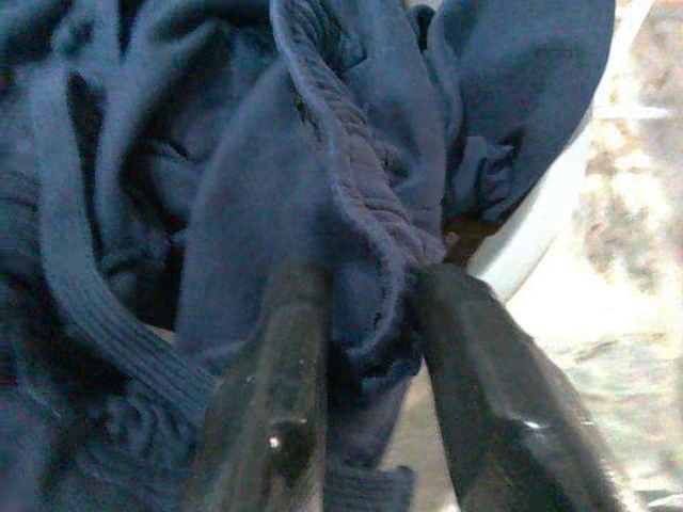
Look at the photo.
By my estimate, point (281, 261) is 12.1cm from the camera.
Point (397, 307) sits 8.8cm from the camera.
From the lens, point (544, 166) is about 18.4cm away.
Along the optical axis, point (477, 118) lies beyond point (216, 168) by 6.4cm.
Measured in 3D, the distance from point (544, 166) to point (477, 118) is 3.8cm.
